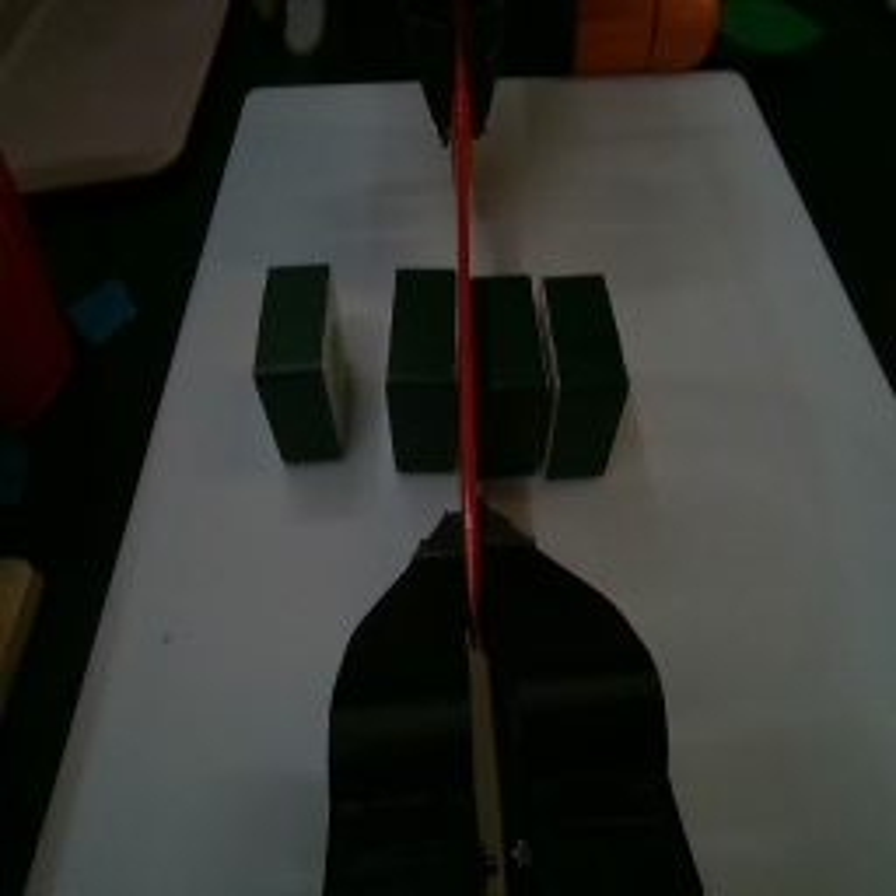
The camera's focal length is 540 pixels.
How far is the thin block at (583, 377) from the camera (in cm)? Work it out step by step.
True size ≈ 1.8 cm
Edges: (559, 378), (626, 376)
Size in pixels = √((626 − 559)² + (378 − 376)²) = 67 px
Depth = focal length × true size ÷ size in pixels = 540 × 1.8 ÷ 67 = 14.5 cm
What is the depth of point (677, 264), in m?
0.214
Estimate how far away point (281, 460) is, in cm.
17.2
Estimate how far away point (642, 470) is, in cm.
17.2
